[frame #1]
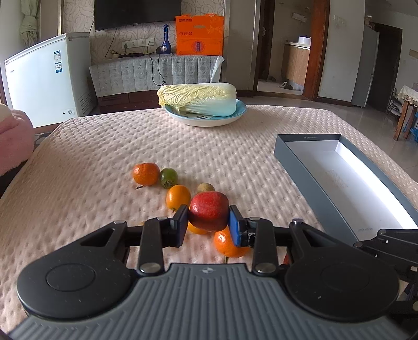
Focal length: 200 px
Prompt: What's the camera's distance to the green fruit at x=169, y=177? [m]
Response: Roughly 0.26m from the viewpoint.

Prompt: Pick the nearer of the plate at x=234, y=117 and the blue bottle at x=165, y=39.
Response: The plate, I think.

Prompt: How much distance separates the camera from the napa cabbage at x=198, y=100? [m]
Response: It's 0.43m away.

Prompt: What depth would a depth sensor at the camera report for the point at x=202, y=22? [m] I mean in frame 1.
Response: Estimated at 1.30m.

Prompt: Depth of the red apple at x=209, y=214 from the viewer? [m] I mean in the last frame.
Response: It's roughly 0.13m from the lens.

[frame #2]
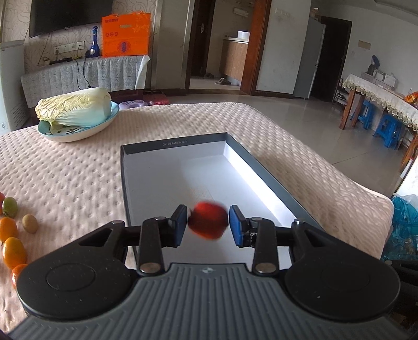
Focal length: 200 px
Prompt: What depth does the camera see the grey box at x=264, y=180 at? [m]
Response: It's 0.25m away.

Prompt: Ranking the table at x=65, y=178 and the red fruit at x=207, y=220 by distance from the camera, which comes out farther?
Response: The table sits farther back.

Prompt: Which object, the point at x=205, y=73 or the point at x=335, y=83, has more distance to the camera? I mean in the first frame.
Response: It would be the point at x=335, y=83.

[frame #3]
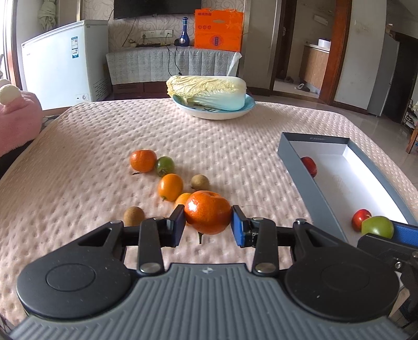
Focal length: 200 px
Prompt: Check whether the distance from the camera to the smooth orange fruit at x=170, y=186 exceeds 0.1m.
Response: Yes

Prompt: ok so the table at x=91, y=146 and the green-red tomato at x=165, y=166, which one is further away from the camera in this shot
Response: That's the table.

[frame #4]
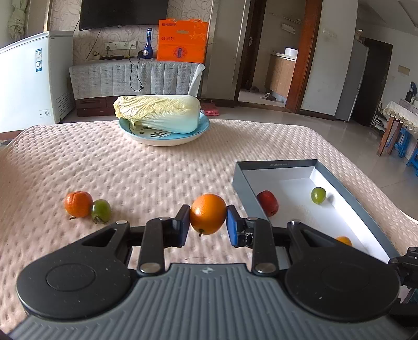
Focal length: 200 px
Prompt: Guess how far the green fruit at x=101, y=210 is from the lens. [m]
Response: 0.20m or so.

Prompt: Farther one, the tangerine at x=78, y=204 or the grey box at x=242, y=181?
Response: The grey box is the farther one.

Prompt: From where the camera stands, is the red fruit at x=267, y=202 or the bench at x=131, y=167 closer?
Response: It looks like the red fruit is nearer.

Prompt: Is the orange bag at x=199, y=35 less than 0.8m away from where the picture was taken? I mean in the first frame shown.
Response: No

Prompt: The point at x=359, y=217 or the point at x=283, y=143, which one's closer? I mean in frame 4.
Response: The point at x=359, y=217 is the nearer one.

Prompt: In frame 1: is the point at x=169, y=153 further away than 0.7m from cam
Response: No

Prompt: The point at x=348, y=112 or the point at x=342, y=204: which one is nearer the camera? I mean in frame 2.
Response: I'd say the point at x=342, y=204.

